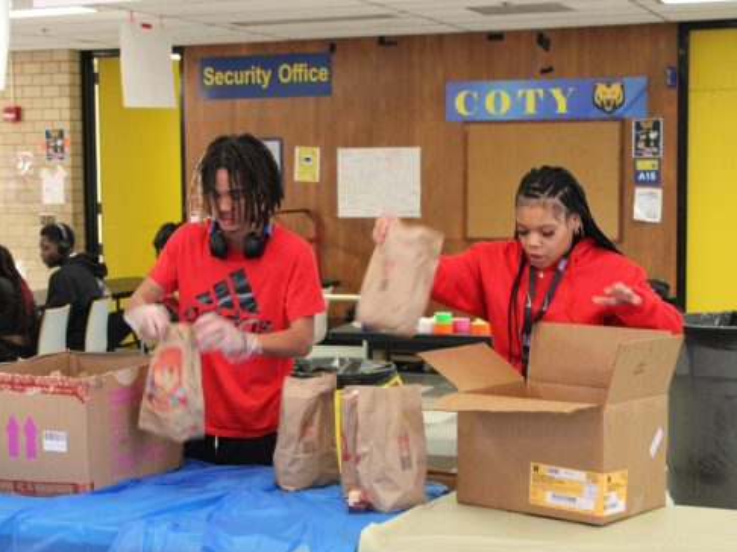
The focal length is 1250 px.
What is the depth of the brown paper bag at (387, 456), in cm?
282.4
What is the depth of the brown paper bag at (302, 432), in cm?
301.0
